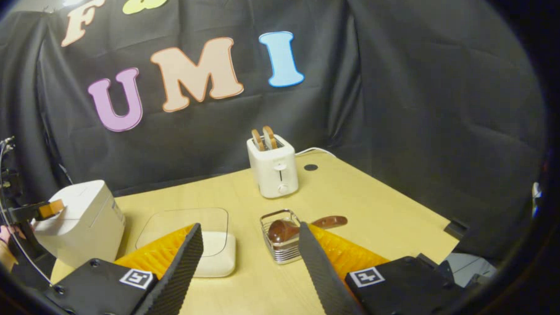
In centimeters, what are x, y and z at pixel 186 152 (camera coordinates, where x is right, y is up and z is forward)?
(-42.4, 2.4, 82.6)

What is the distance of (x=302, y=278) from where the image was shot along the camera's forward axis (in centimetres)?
33.8

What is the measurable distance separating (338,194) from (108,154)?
97.2 centimetres

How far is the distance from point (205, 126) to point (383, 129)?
0.91m

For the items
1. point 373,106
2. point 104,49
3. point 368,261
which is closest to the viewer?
point 368,261

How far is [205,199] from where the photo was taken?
2.101 feet

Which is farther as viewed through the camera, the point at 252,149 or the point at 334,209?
the point at 252,149

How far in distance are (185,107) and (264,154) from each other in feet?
1.51

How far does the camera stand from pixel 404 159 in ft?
2.92

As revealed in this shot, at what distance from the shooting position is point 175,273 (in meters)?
0.07

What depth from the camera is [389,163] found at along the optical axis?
98.1 cm

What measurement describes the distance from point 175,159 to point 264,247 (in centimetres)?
63.5

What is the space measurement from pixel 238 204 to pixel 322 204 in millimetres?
263

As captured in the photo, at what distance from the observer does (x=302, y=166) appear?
825 mm

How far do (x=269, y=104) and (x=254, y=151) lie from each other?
0.37m

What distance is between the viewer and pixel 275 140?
0.66 m

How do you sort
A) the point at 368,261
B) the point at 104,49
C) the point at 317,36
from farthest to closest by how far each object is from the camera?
the point at 317,36 → the point at 104,49 → the point at 368,261

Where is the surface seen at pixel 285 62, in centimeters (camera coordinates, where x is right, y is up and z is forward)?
(3.9, 50.1, 83.0)

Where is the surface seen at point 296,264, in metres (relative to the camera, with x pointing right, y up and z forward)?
(0.044, -0.269, 0.378)

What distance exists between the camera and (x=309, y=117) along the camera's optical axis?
944 mm

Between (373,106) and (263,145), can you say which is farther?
(373,106)

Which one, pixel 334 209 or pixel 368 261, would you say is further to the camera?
pixel 334 209

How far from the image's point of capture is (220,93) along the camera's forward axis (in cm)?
78.5
